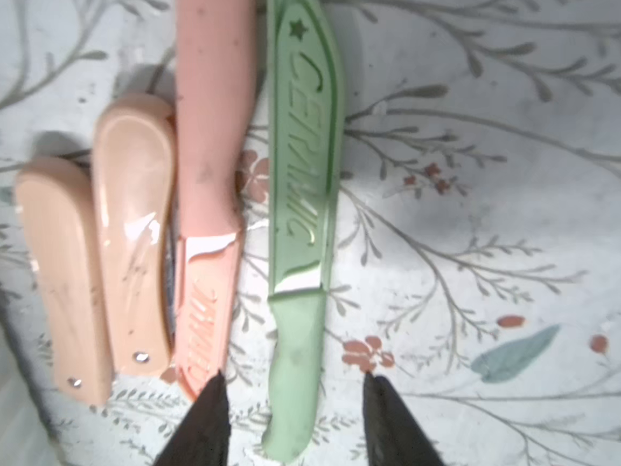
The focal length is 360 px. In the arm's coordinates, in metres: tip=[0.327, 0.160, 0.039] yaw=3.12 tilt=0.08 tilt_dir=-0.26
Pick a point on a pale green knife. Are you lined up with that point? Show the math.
Pale green knife: at (304, 65)
Going straight down, the gripper lands at: (309, 323)
Error right in the image ≈ -0.002 m
Error up in the image ≈ 0.074 m
Image right, in the arm's axes = (cos(yaw), sin(yaw)) = (cos(3.12), sin(3.12)) = (-1.000, 0.022)
Image up, in the arm's axes = (-sin(yaw), cos(yaw)) = (-0.022, -1.000)
Move = error right × image right + error up × image up = -0.002 × (-1.000, 0.022) + 0.074 × (-0.022, -1.000) = (0.000, -0.074) m
New position = tip + move = (0.327, 0.160) + (0.000, -0.074) = (0.327, 0.086) m
Length of the move = √(0.000² + (-0.074)²) = 0.074 m
Lined up (within 0.02 m)? 0.074 ≥ 0.02, so no
